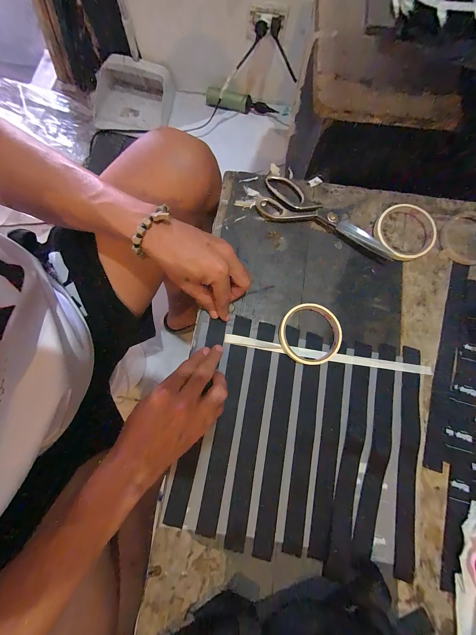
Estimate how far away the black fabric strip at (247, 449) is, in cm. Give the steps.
Edges: (266, 323), (232, 550)
True span across the line of sight ≈ 31.5 cm
Apparent span = √((266 − 232)² + (550 − 323)²) = 230 px
Focal length ≈ 230 px
Distance from the camera = focal length × true span / apparent span = 230 × 31.5 / 230 = 31.5 cm
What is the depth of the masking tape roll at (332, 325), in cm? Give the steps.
Edges: (278, 334), (342, 334)
True span across the line of sight ≈ 9.4 cm
Apparent span = 342 − 278 = 64 px
Distance from the camera = focal length × true span / apparent span = 230 × 9.4 / 64 = 33.8 cm
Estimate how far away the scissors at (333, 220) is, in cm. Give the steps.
Edges: (255, 206), (393, 253)
True span across the line of sight ≈ 23.2 cm
Apparent span = √((393 − 255)² + (253 − 206)²) = 146 px
Distance from the camera = focal length × true span / apparent span = 230 × 23.2 / 146 = 36.5 cm
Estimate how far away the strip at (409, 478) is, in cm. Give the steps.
Edges: (413, 348), (403, 581)
True span across the line of sight ≈ 32.2 cm
Apparent span = √((413 − 403)² + (581 − 348)²) = 233 px
Distance from the camera = focal length × true span / apparent span = 230 × 32.2 / 233 = 31.8 cm
